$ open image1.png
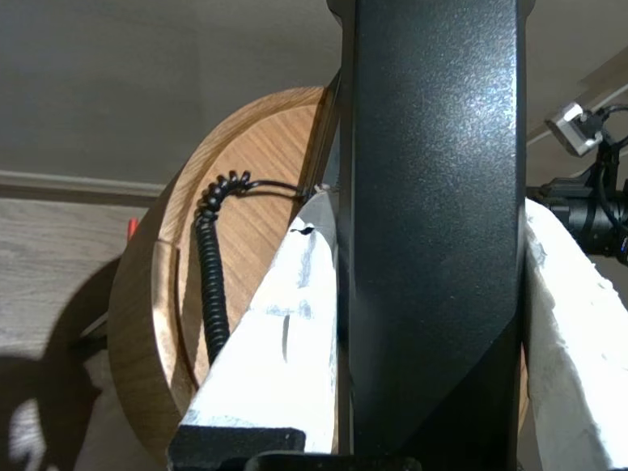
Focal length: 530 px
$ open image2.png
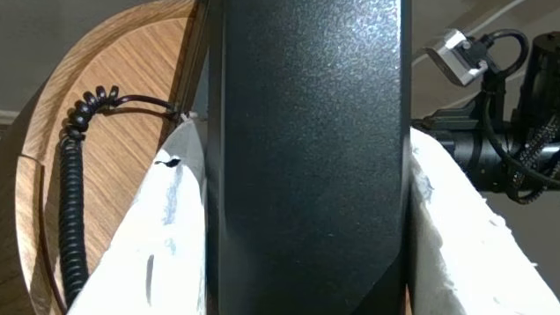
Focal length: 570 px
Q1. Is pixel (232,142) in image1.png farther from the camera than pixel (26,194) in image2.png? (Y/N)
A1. Y.

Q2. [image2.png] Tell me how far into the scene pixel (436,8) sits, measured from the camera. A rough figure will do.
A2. Approx. 82 cm.

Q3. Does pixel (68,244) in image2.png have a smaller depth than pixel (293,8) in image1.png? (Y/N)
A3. Y.

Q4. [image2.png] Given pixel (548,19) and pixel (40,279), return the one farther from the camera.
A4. Pixel (548,19).

